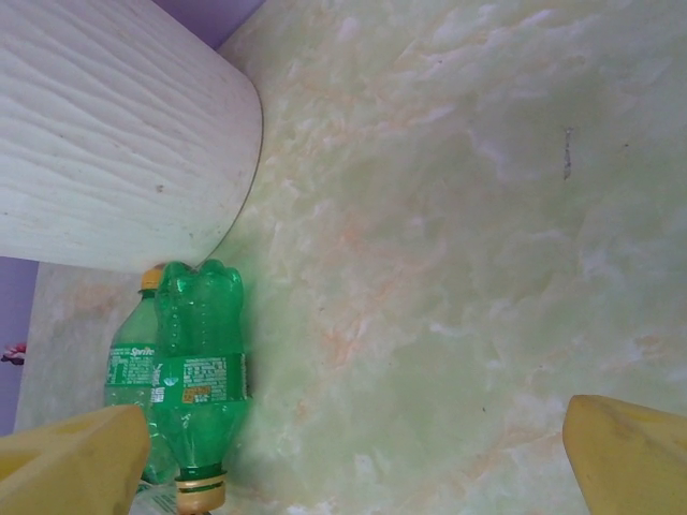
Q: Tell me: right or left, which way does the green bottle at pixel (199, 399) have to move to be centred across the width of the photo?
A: right
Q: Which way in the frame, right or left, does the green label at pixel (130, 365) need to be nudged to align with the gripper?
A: right
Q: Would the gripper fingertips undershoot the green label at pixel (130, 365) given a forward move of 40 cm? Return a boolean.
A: false
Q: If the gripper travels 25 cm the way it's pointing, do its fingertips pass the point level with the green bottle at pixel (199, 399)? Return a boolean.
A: true
